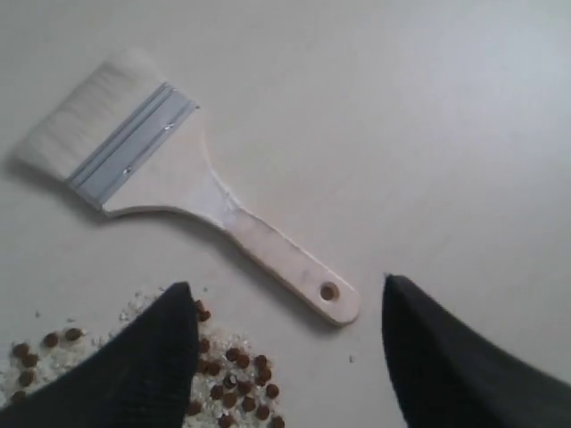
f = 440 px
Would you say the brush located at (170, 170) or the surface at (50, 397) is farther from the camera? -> brush located at (170, 170)
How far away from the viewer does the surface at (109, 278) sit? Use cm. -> 27.0
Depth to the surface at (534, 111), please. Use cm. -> 33.6
